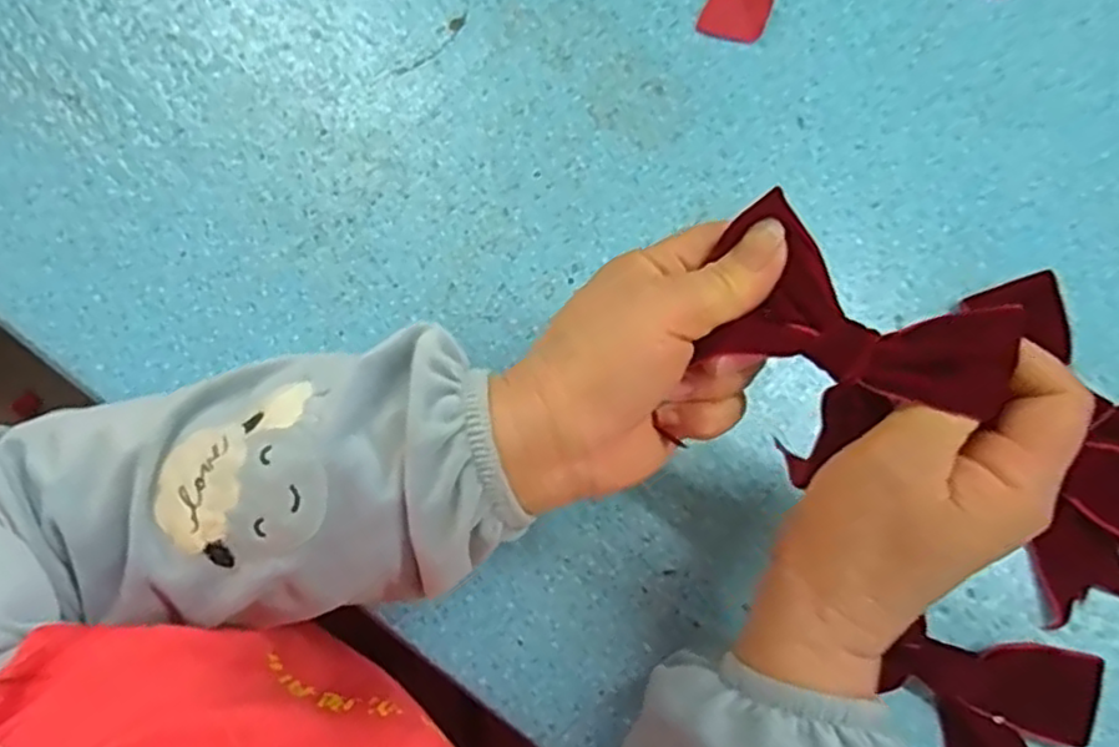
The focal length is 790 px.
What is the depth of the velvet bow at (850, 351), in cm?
26.5
